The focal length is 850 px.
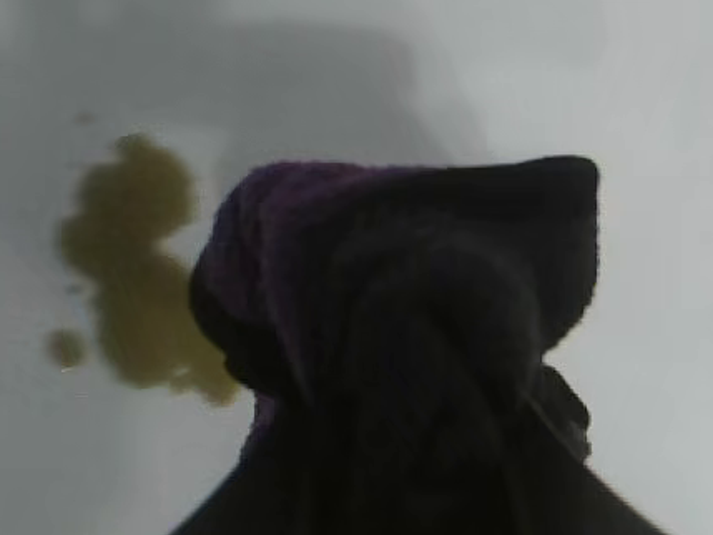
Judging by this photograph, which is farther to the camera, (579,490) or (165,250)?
(165,250)

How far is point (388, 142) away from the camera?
21.9 cm

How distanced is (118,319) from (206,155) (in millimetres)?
51

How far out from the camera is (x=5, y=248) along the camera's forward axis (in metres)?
0.231

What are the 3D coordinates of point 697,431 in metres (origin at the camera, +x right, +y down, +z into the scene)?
(0.089, 0.043, 0.224)

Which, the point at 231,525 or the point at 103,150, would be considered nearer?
the point at 231,525

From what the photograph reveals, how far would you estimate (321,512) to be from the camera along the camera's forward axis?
8.5 centimetres

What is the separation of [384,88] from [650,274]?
0.273 feet

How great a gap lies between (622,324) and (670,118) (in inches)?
2.14

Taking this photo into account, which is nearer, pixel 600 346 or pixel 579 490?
pixel 579 490

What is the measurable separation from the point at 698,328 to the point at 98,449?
0.162 meters

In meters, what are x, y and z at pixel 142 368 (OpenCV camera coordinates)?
(-0.057, 0.027, 0.234)

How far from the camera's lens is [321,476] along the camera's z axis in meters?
0.090

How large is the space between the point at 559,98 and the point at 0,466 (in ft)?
0.595

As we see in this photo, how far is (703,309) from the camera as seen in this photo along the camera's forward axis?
21.7cm

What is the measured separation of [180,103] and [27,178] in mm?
45

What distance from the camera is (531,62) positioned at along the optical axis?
20.9 centimetres

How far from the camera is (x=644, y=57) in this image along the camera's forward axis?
20.5cm

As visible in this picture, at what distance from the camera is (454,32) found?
0.211 metres

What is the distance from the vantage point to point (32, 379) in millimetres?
238

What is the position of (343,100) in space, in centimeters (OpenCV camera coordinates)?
(-0.3, -4.3, 21.8)
